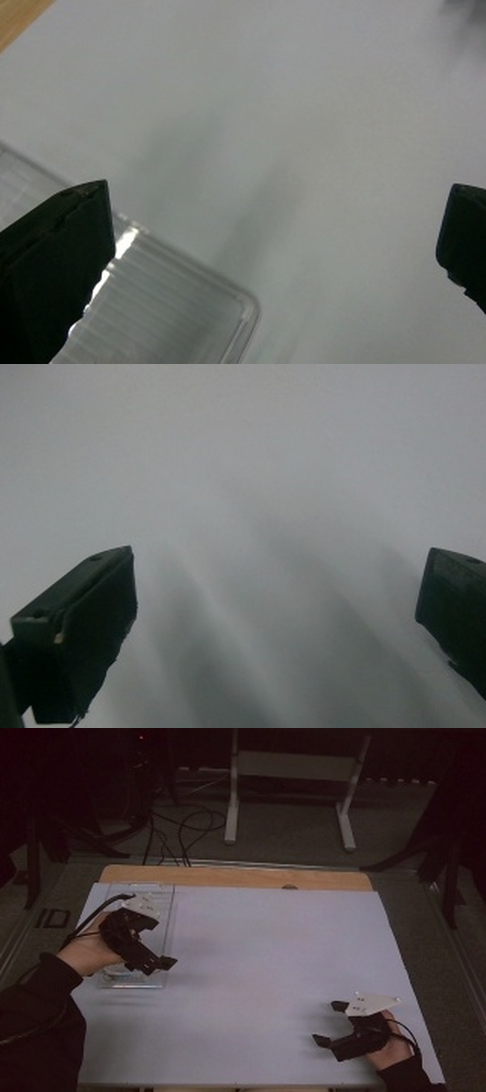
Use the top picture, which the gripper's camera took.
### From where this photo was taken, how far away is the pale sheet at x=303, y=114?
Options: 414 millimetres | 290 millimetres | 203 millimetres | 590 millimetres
290 millimetres

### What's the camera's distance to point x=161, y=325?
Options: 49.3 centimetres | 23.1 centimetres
23.1 centimetres

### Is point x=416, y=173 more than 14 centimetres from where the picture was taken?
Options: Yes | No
Yes

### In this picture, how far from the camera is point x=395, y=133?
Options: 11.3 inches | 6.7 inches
11.3 inches

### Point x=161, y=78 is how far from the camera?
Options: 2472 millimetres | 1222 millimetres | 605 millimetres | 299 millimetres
299 millimetres

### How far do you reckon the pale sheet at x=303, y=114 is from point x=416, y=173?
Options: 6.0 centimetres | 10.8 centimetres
10.8 centimetres

